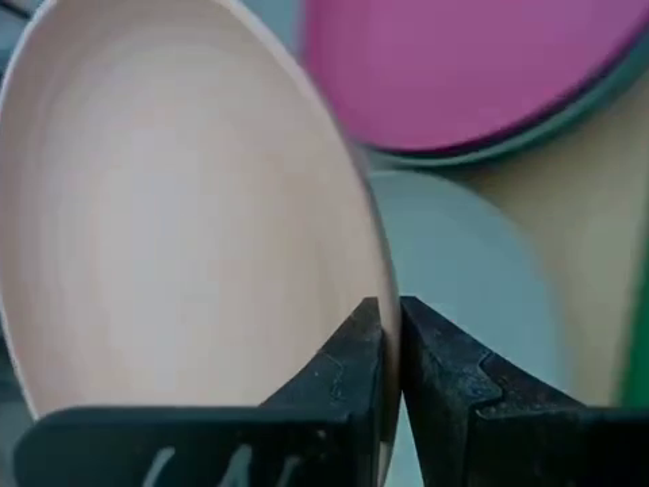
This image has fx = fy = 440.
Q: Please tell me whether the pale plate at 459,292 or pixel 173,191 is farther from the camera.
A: pale plate at 459,292
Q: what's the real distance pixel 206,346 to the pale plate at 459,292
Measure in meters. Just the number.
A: 0.125
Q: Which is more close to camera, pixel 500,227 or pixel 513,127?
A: pixel 513,127
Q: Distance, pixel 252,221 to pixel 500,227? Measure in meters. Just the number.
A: 0.124
